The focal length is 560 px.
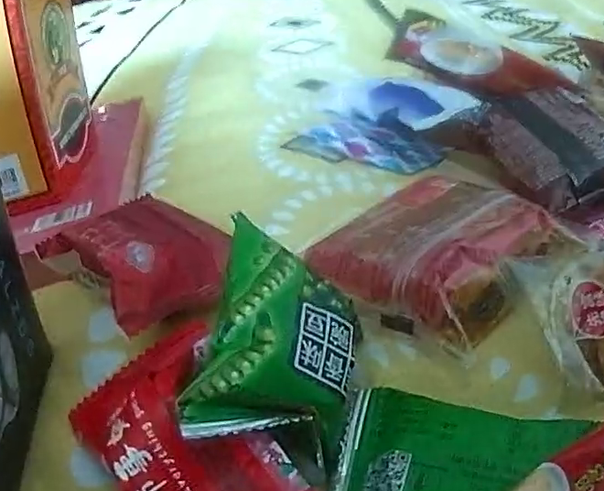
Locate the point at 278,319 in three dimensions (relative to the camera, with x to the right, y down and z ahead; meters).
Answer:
(-0.005, 0.017, 0.130)

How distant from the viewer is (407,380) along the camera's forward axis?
146mm

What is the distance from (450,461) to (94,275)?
4.64 inches

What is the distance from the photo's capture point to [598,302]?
13.9cm

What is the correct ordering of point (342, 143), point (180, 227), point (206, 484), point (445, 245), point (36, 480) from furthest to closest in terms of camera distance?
point (342, 143)
point (180, 227)
point (445, 245)
point (36, 480)
point (206, 484)

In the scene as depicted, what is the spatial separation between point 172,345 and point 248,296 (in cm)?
2.4

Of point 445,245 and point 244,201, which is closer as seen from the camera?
point 445,245

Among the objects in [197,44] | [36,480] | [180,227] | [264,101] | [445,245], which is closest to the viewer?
[36,480]

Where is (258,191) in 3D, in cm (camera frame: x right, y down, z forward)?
(-2.0, -2.4, 25.1)

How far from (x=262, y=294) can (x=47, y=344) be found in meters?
0.09

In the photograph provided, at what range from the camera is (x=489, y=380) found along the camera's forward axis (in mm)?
141

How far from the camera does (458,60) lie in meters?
0.27

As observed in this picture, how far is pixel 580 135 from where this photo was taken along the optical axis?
0.688 ft

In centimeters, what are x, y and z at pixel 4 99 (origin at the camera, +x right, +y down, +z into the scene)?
(-13.1, -6.8, 21.5)

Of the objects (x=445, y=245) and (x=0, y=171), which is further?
(x=0, y=171)

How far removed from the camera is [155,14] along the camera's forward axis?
2.441ft

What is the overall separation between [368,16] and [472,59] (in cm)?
31.2

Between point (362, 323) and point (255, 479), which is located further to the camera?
point (362, 323)

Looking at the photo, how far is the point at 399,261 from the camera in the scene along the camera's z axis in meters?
0.16

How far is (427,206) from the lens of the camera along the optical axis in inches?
7.32

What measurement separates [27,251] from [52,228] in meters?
0.02

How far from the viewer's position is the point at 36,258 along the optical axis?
8.20 inches

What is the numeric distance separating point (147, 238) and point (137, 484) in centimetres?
8.4
